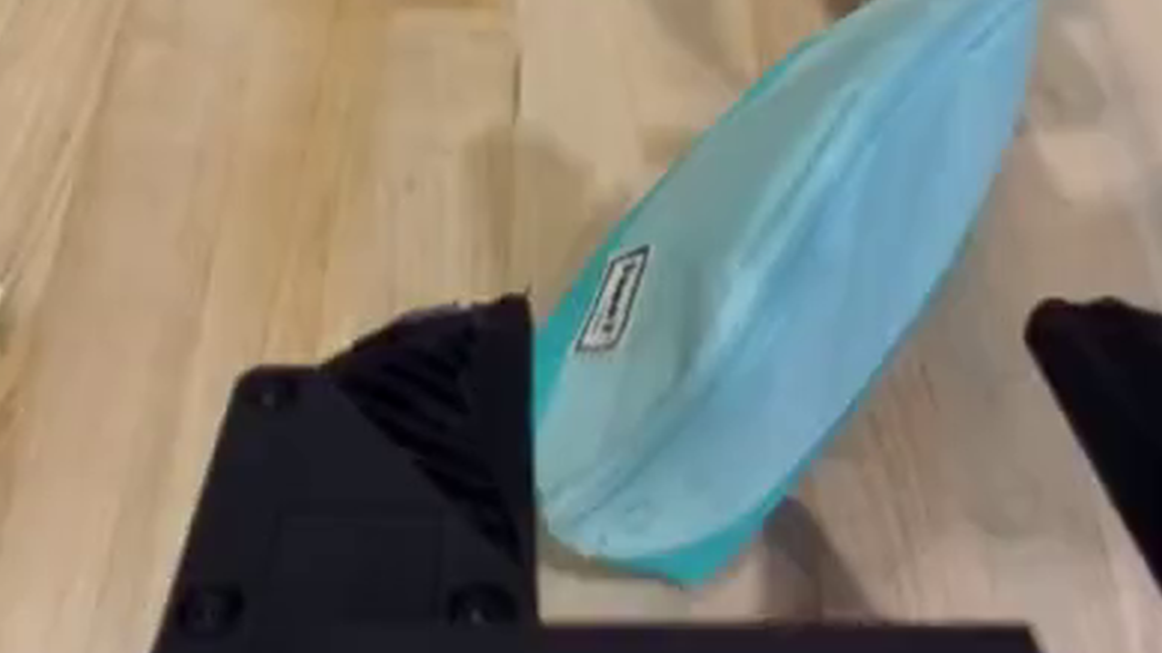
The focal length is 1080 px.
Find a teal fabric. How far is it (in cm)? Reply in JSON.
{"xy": [710, 365], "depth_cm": 23.3}
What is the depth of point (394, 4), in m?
0.394
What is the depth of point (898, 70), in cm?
28.1
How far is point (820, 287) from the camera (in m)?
0.248
